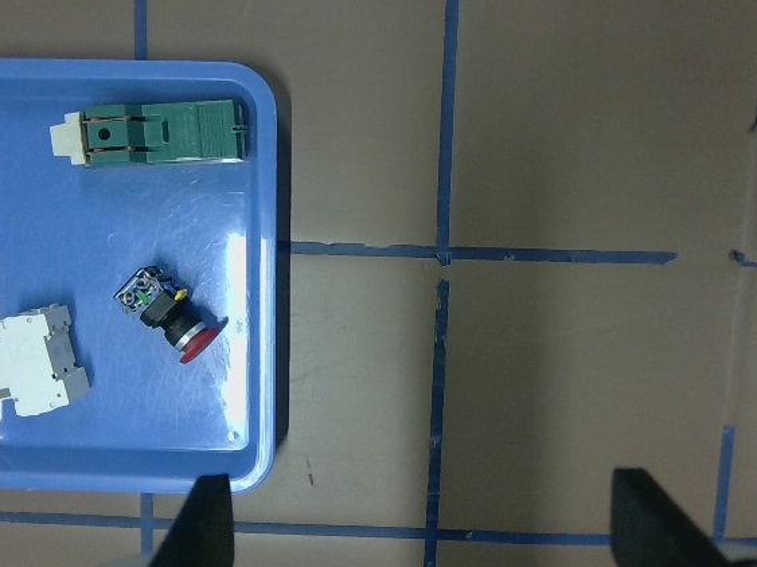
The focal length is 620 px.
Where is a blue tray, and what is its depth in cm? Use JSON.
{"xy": [34, 229], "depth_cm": 49.9}
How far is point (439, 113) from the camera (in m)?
0.485
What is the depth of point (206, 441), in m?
0.517
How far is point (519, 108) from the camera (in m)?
0.483
